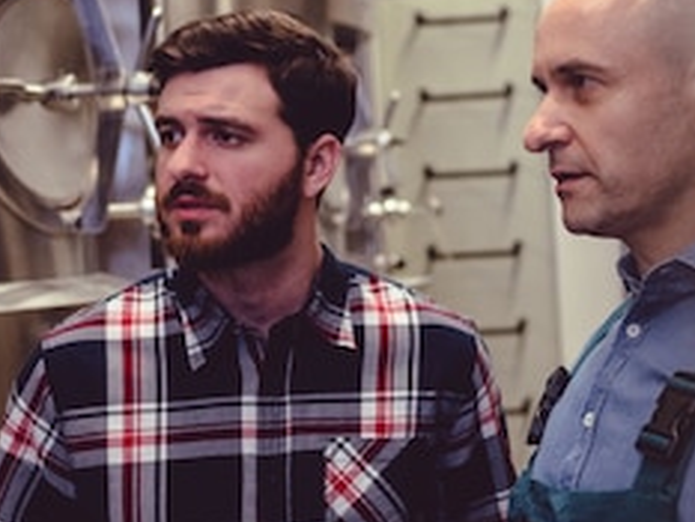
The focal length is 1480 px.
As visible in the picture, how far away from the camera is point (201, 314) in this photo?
1494 mm

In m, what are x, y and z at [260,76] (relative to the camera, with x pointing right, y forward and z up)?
(-0.09, 1.57, 0.20)

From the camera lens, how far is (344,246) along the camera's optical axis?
152 inches

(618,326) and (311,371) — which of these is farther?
(311,371)

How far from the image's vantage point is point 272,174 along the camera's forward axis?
156 cm

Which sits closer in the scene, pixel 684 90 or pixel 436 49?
pixel 684 90

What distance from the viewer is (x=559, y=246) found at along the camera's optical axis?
12.3 ft

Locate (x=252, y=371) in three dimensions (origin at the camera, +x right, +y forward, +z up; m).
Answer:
(-0.09, 1.48, -0.11)

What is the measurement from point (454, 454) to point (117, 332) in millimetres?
363

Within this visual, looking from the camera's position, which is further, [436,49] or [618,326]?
[436,49]

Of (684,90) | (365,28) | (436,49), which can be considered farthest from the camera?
(436,49)

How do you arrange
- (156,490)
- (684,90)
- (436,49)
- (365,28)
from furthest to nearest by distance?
(436,49) > (365,28) > (156,490) > (684,90)

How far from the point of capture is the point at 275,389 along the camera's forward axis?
1476 mm

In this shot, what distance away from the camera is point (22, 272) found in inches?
82.9

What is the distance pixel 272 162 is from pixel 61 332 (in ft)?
0.91

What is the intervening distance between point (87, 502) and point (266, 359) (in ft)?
0.71

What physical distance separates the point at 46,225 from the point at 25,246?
0.18ft

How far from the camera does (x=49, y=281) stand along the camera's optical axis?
2.17m

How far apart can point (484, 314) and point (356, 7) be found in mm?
939

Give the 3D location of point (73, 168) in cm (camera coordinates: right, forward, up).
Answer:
(-40, 224, 14)

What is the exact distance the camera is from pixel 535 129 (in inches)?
46.2

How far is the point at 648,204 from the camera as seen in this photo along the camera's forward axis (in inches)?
45.0

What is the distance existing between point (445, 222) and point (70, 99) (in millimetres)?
2430
